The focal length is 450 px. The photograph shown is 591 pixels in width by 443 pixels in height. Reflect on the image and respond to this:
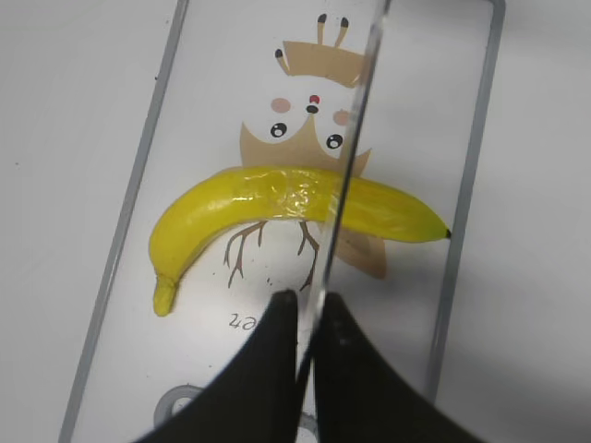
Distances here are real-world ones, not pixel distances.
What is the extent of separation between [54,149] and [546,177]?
0.32 meters

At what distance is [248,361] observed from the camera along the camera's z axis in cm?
8.5

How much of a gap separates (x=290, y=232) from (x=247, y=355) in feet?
0.66

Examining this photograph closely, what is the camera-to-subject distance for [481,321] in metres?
0.29

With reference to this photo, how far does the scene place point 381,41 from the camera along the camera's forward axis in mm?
296

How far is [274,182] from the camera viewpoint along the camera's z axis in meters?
0.26

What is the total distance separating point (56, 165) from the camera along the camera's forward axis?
30.3 centimetres

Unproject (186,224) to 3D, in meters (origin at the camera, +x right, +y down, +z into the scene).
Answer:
(-0.064, 0.009, 0.261)

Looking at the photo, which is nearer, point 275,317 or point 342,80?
point 275,317

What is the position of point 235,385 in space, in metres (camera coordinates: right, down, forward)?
(-0.010, 0.030, 0.076)

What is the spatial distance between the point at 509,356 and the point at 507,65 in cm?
18.5

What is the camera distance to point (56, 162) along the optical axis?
303 millimetres

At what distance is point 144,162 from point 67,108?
0.07 m

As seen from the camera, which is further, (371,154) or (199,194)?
(371,154)

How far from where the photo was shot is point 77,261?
0.979ft

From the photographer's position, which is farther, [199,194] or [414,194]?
[414,194]

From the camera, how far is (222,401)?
71 mm

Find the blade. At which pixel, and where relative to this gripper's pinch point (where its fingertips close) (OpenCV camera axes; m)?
(352, 149), offset (0.033, -0.071, 0.172)
